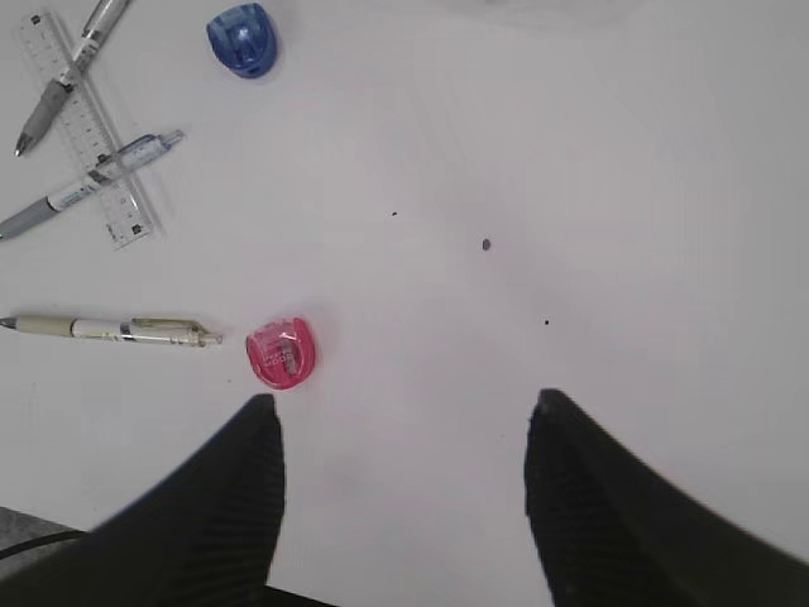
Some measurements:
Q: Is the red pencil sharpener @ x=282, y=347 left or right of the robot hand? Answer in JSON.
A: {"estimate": "left"}
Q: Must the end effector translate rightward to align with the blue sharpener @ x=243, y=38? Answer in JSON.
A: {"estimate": false}
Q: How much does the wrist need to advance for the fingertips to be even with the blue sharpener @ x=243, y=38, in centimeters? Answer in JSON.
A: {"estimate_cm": 30.4}
